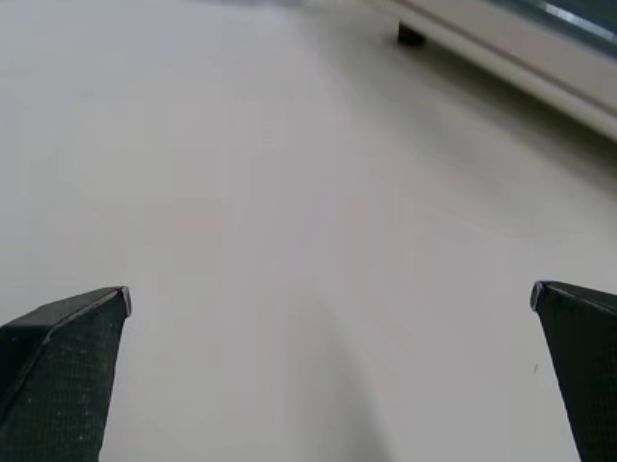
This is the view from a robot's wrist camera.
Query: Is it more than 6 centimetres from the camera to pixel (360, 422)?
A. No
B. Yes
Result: B. Yes
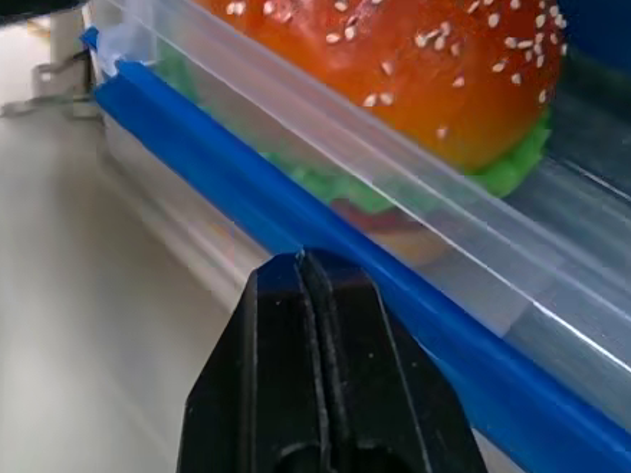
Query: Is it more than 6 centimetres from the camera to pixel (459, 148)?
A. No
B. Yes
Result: B. Yes
